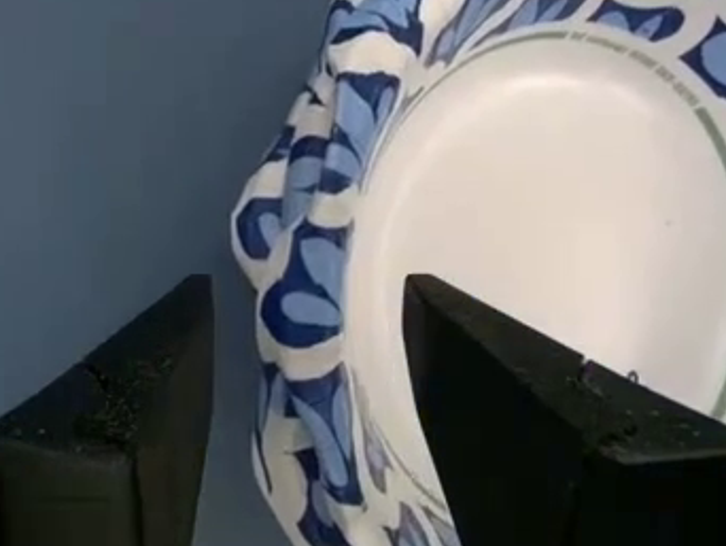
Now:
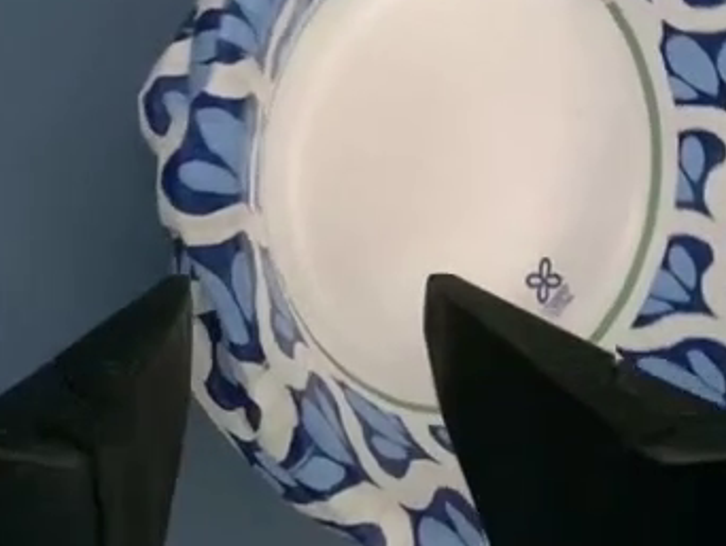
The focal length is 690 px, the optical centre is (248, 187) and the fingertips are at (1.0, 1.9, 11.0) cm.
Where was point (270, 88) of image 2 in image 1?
[364, 203]
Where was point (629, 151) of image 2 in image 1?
[720, 262]
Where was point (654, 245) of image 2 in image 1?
out of view
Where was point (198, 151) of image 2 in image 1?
[301, 282]
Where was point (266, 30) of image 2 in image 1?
[368, 153]
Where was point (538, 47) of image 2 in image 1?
[623, 153]
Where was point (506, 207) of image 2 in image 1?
[592, 316]
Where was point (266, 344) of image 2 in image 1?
[363, 481]
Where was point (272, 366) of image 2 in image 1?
[370, 506]
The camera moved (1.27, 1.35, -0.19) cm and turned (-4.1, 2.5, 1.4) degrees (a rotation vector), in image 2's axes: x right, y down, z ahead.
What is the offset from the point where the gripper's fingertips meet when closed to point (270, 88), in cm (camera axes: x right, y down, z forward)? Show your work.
Match in image 1: (364, 203)
Lens distortion: small
With the camera's turn undone = (364, 203) rotated by (4.1, -2.5, -1.4) degrees = (333, 151)
Shift in x = 333 - 270 = 63 px
Pixels from centre = 333 - 248 = 85 px
Depth = (focal length * move right - pixels from centre * move ahead) / shift = (690 * 1.27 - 85 * (-0.19)) / 63 = (876.3 - (-16.15)) / 63 = 892.45 / 63 = 14.2 cm
Right of the camera = (x - centre x) * depth / focal length = (270 - 248) * 14.2 / 690 = 0.5 cm
Down from the camera = (y - centre y) * depth / focal length = (88 - 187) * 14.2 / 690 = -2.0 cm
From the fingertips = (right, down, depth) - fingertips = (0.5, -2.0, 14.2) - (1.0, 1.9, 11.0) = (-0.5, -3.9, 3.2) cm
Would closing now pinch that exact spot? no
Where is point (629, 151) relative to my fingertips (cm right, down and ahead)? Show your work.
Match in image 1: (720, 262)
Lens distortion: small
With the camera's turn undone = (720, 262) rotated by (4.1, -2.5, -1.4) degrees = (676, 200)
Shift in y = 200 - 151 = 49 px
Pixels from centre = 200 - 187 = 13 px
Depth = (focal length * move down - pixels from centre * move ahead) / shift = (690 * 1.35 - 13 * (-0.19)) / 49 = (931.5 - (-2.47)) / 49 = 933.97 / 49 = 19.1 cm
Right of the camera = (x - centre x) * depth / focal length = (629 - 248) * 19.1 / 690 = 10.5 cm
Down from the camera = (y - centre y) * depth / focal length = (151 - 187) * 19.1 / 690 = -1.0 cm
From the fingertips = (right, down, depth) - fingertips = (10.5, -1.0, 19.1) - (1.0, 1.9, 11.0) = (9.5, -2.9, 8.1) cm
Would closing now pinch that exact spot? no
